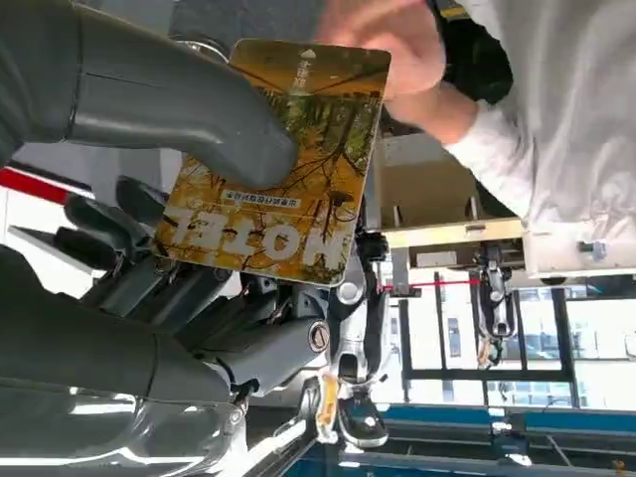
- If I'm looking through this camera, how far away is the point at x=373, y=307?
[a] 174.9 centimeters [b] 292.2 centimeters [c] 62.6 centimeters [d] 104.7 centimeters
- a
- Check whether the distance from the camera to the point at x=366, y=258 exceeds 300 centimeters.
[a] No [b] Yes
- a
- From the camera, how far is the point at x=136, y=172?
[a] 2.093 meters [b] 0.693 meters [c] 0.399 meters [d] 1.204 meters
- d
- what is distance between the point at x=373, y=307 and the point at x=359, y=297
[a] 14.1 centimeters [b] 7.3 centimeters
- a
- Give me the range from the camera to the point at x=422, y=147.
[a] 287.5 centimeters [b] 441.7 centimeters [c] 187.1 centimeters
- a
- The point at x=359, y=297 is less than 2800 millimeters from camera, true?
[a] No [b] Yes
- b
